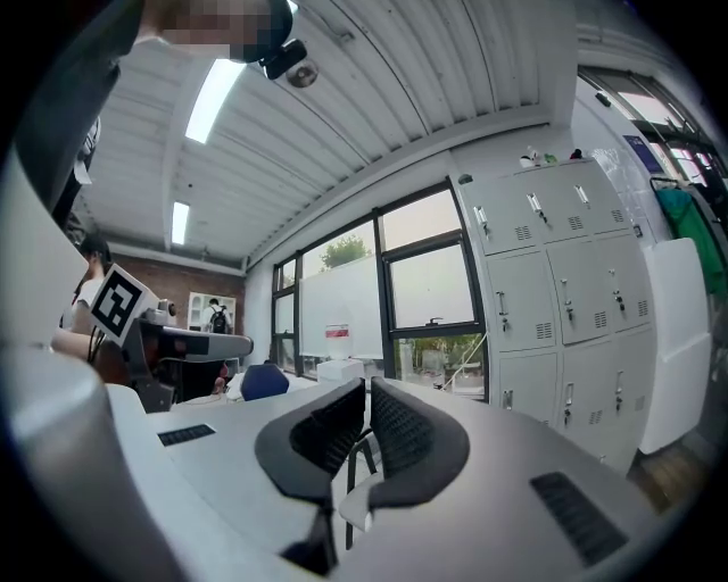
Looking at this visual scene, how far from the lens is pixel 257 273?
3.466 m

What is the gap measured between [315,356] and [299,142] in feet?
9.165

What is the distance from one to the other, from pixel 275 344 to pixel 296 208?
264.2cm

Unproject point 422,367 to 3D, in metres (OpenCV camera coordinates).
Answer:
(0.553, 0.778, 1.623)

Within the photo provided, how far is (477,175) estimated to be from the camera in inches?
48.49

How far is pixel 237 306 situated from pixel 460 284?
14.937 feet

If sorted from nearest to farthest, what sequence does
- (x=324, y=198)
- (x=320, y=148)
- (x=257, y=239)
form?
(x=320, y=148)
(x=324, y=198)
(x=257, y=239)

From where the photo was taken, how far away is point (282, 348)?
3.064 meters

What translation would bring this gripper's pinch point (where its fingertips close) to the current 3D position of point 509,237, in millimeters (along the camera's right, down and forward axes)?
(697, -320, 577)

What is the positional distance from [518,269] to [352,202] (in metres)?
1.948

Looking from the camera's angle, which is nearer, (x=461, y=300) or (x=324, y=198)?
(x=461, y=300)

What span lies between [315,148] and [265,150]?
22.12 inches

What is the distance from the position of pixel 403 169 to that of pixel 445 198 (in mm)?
566

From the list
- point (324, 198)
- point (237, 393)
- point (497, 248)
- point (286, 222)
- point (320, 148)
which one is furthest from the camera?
point (286, 222)

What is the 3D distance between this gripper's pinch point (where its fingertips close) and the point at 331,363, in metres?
1.446

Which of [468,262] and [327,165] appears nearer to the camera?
[468,262]

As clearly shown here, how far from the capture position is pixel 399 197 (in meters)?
1.970

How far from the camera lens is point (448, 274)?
1.563 metres

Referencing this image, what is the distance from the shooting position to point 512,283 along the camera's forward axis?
0.659 m

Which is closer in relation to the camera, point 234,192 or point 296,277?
point 234,192

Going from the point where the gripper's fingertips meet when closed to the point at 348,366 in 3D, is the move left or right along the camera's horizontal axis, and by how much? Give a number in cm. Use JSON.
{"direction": "left", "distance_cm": 15.3}

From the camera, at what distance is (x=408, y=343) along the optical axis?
173.7 cm

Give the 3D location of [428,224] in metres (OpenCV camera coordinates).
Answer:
(0.666, -0.744, 1.780)

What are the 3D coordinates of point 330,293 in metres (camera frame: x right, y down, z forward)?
(-0.550, 0.036, 2.467)

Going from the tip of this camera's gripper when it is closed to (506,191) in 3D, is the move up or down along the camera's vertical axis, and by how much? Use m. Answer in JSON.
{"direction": "up", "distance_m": 0.591}

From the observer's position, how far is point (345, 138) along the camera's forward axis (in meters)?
1.452

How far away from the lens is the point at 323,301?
2.531m
